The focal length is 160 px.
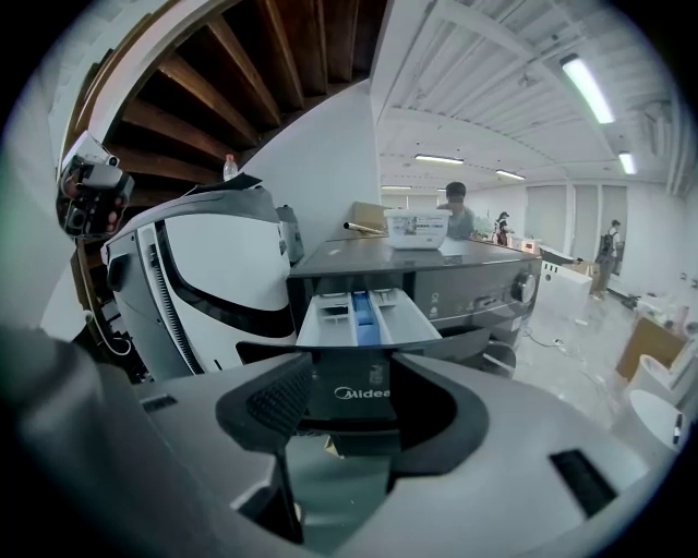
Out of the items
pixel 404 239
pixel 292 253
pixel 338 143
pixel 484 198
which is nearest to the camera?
pixel 404 239

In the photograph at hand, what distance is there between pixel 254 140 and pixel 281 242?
4.424 feet

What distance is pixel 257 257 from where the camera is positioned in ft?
1.418

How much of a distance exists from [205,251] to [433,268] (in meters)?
0.511

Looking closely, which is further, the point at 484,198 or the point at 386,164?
the point at 484,198

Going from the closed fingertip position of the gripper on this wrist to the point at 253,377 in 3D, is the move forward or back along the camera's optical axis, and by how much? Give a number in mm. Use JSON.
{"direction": "back", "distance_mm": 50}

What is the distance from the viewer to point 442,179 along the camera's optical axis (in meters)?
4.237

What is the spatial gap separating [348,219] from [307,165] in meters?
0.674

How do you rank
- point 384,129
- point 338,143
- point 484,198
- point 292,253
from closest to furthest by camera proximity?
1. point 292,253
2. point 338,143
3. point 384,129
4. point 484,198

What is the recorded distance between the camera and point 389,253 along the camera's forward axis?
0.365 metres

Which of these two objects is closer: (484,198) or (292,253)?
(292,253)

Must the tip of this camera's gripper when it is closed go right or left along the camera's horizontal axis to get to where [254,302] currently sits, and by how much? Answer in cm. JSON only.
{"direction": "left", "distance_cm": 26.4}

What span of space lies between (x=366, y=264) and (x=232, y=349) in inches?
17.97

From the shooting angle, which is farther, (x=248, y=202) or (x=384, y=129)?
(x=384, y=129)

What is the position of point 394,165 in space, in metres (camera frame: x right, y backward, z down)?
(1.155, -3.679, -2.851)

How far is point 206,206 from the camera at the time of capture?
324 millimetres

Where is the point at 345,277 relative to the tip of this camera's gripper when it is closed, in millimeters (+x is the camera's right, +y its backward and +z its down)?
(1, -147, -51)

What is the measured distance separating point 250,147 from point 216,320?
5.445ft

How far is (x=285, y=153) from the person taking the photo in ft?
4.277

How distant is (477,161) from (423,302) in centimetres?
513.1

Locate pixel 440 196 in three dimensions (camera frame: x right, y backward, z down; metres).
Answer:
(2.995, -4.717, -2.618)

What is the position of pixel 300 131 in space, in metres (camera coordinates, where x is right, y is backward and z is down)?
(-0.470, -1.246, -1.396)

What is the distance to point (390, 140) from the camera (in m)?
2.598

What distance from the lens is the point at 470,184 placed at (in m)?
4.369

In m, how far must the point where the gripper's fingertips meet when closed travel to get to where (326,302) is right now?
0.150

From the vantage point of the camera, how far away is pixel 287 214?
3.654ft

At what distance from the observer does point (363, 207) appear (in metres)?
1.503
